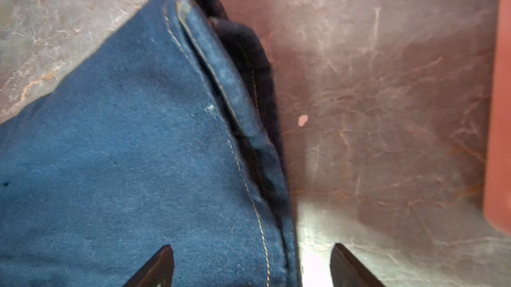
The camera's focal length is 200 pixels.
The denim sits 0.096 meters from the gripper's fingertips.
